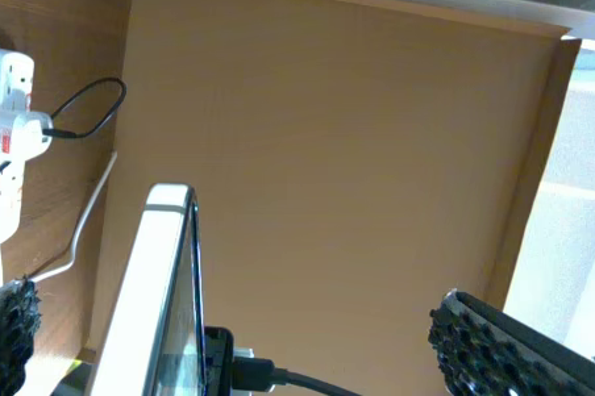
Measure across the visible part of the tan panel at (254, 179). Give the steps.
Actual span ≈ 72.9 cm
Opposite edges: (119, 155), (502, 224)
Span in pixels = √((502 - 119)² + (224 - 155)²) = 389 px
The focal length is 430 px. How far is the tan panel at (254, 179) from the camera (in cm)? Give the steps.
Depth = focal length × actual span / span in pixels = 430 × 72.9 / 389 = 80.6 cm
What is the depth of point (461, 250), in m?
0.79
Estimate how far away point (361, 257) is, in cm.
80.7
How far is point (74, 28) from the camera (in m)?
0.59
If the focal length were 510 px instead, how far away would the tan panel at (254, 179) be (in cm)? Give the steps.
Depth = focal length × actual span / span in pixels = 510 × 72.9 / 389 = 95.6 cm
